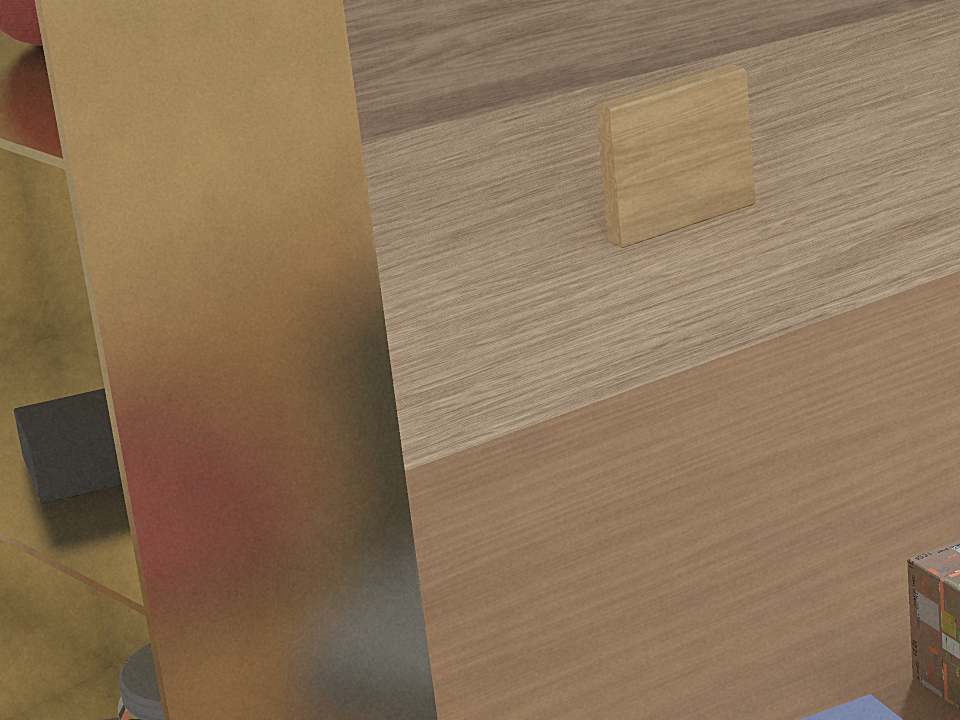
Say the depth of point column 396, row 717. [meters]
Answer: 1.41 m.
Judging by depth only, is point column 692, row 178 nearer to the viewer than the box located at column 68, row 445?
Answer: No.
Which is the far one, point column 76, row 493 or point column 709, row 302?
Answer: Point column 709, row 302.
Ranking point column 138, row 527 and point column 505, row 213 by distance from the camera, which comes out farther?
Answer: Point column 505, row 213.
